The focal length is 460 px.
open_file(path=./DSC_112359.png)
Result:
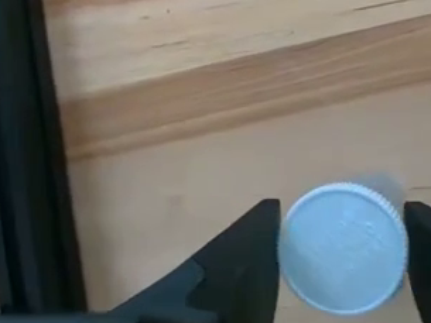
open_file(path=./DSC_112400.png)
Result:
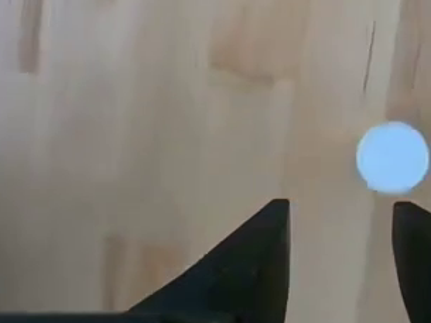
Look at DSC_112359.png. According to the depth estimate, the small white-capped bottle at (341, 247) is 9.3 cm from the camera.
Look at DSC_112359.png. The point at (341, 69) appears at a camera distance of 14.7 cm.
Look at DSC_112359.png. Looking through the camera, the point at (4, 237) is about 18.5 cm away.
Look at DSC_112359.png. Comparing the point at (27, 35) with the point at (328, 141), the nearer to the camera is the point at (328, 141).
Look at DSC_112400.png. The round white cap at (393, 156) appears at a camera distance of 15.9 cm.
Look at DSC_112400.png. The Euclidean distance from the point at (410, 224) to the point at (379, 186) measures 8.1 cm.
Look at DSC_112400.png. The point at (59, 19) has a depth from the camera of 24.1 cm.
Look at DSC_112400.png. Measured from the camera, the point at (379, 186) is 16.4 cm away.
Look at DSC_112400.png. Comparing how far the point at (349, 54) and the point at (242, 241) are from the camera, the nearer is the point at (242, 241).
